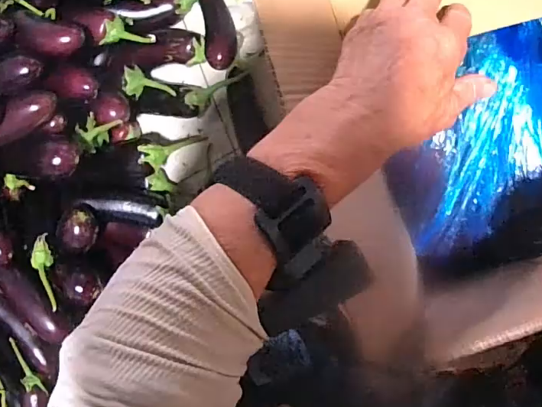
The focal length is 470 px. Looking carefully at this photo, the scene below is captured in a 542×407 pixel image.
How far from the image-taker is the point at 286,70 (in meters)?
0.313

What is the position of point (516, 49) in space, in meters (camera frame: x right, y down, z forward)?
(0.194, -0.133, 0.335)

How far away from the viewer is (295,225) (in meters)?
0.228

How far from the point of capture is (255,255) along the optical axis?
0.223 meters

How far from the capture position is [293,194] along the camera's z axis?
8.81 inches

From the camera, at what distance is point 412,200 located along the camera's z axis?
0.379 meters

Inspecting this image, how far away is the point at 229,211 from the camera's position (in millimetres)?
225

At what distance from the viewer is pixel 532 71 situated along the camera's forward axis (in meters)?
0.336

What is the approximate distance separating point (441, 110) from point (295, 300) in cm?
14.2

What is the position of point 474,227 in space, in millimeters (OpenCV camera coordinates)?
(178, 20, 384)

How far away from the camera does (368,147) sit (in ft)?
0.787

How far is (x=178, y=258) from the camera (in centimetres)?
21.4

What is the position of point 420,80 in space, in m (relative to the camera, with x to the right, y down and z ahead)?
(0.082, -0.072, 0.253)
